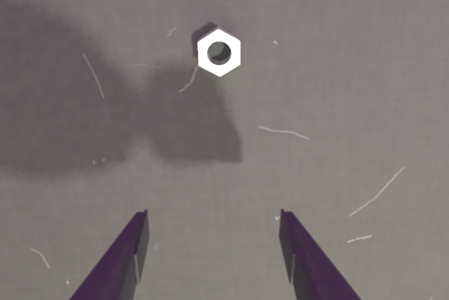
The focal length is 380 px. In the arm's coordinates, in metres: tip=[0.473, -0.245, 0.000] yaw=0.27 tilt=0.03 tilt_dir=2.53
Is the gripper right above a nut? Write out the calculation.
Nut: pixel (219, 64)
Spot straight below the gripper: (215, 164)
Error right in the image ≈ 0.001 m
Error up in the image ≈ 0.049 m
Image right, in the arm's axes = (cos(yaw), sin(yaw)) = (cos(0.27), sin(0.27)) = (0.964, 0.267)
Image up, in the arm's axes = (-sin(yaw), cos(yaw)) = (-0.267, 0.964)
Move = error right × image right + error up × image up = 0.001 × (0.964, 0.267) + 0.049 × (-0.267, 0.964) = (-0.012, 0.048) m
New position = tip + move = (0.473, -0.245) + (-0.012, 0.048) = (0.461, -0.197) m
Distance to move = √((-0.012)² + 0.048²) = 0.049 m
Lined up (within 0.02 m)? 0.049 ≥ 0.02, so no
